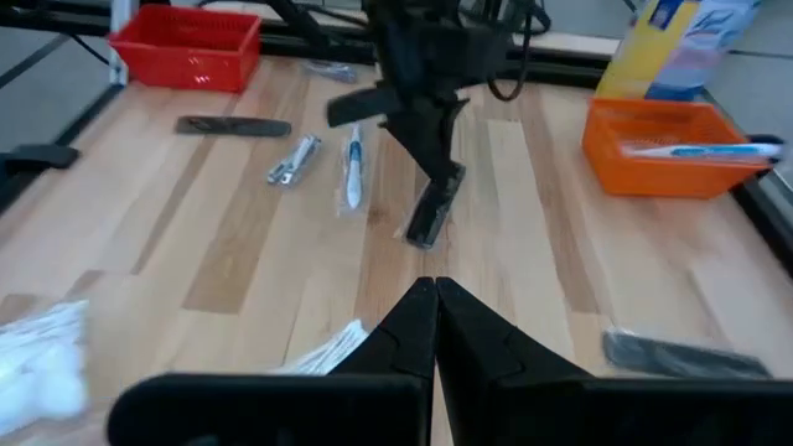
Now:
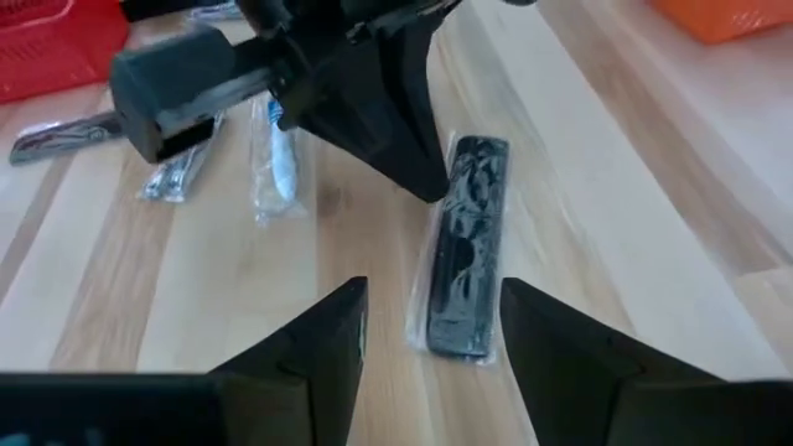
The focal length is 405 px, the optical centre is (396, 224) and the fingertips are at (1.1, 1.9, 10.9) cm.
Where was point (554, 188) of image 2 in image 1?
[497, 244]
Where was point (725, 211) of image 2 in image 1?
[580, 282]
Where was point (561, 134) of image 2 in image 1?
[512, 217]
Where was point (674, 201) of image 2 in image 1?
[558, 272]
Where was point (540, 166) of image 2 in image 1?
[495, 230]
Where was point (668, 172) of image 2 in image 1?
[561, 258]
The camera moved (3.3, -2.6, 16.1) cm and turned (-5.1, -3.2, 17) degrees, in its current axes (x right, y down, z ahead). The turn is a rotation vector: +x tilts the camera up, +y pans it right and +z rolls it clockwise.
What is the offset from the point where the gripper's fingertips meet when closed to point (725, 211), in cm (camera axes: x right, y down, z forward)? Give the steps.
In image 1: (580, 282)
Lens distortion: small
With the camera's turn undone = (580, 282) rotated by (5.1, 3.2, -17) degrees = (611, 186)
Shift in x = 611 - 725 = -114 px
Pixels from centre = 611 - 396 = 215 px
Depth = (focal length * move right - pixels from centre * move ahead) / shift = (405 * 3.3 - 215 * 16.1) / (-114) = (1336.5 - 3461.5) / (-114) = -2125 / (-114) = 18.6 cm
Right of the camera: about 15.3 cm
Down from the camera: about -0.6 cm
From the fingertips = (right, down, depth) - fingertips = (15.3, -0.6, 18.6) - (1.1, 1.9, 10.9) = (14.2, -2.5, 7.7) cm
Between the fingers? no
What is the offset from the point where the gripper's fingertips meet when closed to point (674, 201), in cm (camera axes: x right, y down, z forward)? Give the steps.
In image 1: (558, 272)
Lens distortion: small
With the camera's turn undone = (558, 272) rotated by (5.1, 3.2, -17) degrees = (586, 183)
Shift in x = 586 - 674 = -88 px
Pixels from centre = 586 - 396 = 190 px
Depth = (focal length * move right - pixels from centre * move ahead) / shift = (405 * 3.3 - 190 * 16.1) / (-88) = (1336.5 - 3059) / (-88) = -1722.5 / (-88) = 19.6 cm
Right of the camera: about 13.7 cm
Down from the camera: about -1.1 cm
From the fingertips = (right, down, depth) - fingertips = (13.7, -1.1, 19.6) - (1.1, 1.9, 10.9) = (12.6, -3.0, 8.7) cm
Between the fingers? no
